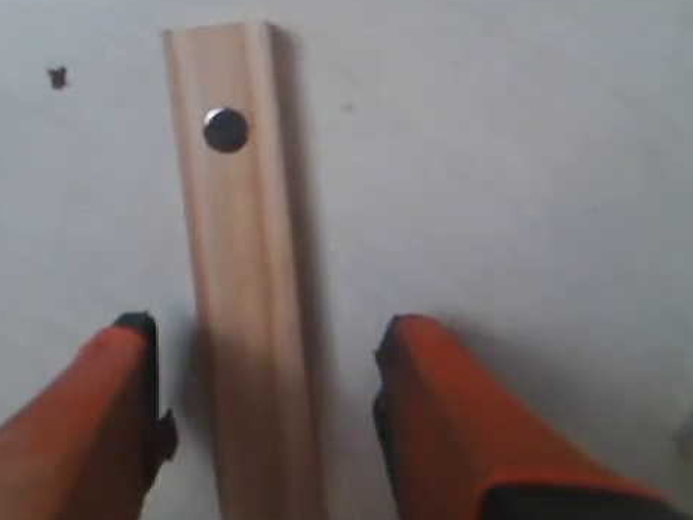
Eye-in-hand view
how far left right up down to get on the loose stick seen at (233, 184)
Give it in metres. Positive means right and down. (-0.006, -0.030)
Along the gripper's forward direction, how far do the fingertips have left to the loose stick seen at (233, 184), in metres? 0.006
